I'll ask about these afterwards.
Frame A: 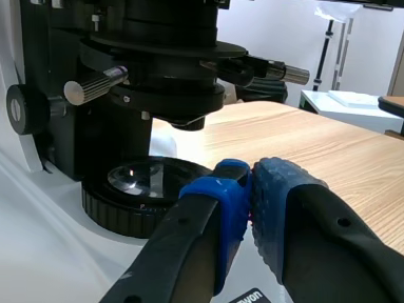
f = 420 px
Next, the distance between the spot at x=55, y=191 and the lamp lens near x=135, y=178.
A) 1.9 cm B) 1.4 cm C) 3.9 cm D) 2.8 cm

C

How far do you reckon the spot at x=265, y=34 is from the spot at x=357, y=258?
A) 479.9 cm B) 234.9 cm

B

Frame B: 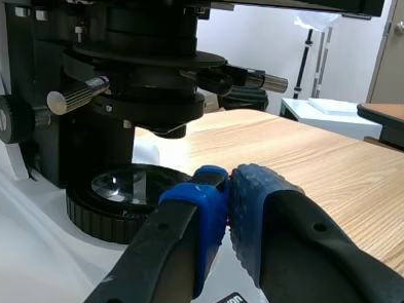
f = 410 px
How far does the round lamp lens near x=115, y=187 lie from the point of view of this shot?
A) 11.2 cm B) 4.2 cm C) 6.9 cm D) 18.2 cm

D

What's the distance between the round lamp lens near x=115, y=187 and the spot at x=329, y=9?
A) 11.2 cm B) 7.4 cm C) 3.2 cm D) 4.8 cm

A

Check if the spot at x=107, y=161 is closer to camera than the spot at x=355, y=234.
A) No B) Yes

B

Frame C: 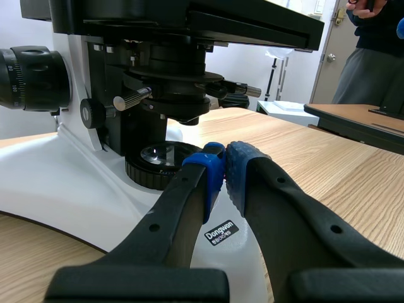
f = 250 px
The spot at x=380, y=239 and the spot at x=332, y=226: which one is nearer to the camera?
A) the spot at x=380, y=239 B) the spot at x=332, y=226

B

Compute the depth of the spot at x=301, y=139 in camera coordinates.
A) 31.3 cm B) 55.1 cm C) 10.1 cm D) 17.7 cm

B

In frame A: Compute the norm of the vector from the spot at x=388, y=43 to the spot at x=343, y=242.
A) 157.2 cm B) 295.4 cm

B

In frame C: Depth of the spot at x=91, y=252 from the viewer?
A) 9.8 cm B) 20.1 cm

B

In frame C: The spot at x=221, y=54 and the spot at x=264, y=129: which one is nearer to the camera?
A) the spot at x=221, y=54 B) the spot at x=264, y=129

B

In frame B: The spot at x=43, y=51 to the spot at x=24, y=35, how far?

1.9 cm

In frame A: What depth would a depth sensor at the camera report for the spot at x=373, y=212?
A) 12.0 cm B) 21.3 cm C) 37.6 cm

C

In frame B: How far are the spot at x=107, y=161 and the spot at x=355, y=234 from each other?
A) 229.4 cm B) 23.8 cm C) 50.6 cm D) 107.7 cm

B

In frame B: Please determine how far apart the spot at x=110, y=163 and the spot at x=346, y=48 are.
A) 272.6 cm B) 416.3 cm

A

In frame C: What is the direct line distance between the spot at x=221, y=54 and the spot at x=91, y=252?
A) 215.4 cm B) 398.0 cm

A

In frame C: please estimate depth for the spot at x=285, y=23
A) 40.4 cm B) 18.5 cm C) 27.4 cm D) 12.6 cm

D

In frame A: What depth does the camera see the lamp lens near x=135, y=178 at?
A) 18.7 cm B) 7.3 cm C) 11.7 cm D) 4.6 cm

A

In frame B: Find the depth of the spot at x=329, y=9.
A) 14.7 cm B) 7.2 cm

A

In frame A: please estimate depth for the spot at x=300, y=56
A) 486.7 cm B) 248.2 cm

B

